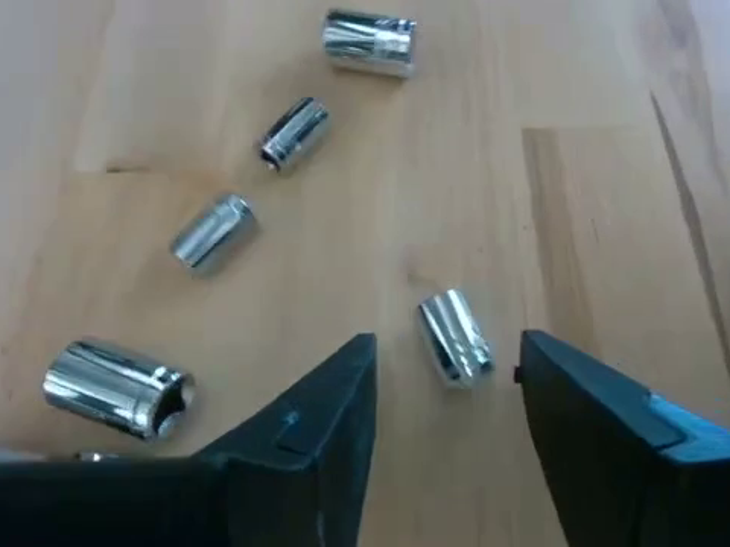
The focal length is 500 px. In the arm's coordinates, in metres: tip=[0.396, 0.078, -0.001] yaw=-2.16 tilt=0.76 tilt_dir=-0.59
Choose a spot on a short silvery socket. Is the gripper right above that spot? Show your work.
Short silvery socket: at (453, 338)
Where the gripper would land: (463, 361)
Error right in the picture ≈ -0.003 m
Error up in the picture ≈ 0.006 m
Picture right, in the arm's axes = (cos(yaw), sin(yaw)) = (cos(-2.16), sin(-2.16)) = (-0.556, -0.831)
Picture up, in the arm's axes = (-sin(yaw), cos(yaw)) = (0.831, -0.556)
Move = error right × picture right + error up × picture up = -0.003 × (-0.556, -0.831) + 0.006 × (0.831, -0.556) = (0.007, -0.001) m
New position = tip + move = (0.396, 0.078) + (0.007, -0.001) = (0.403, 0.077) m
Length of the move = √(0.007² + (-0.001)²) = 0.007 m
Lined up (within 0.02 m)? 0.007 < 0.02, so yes
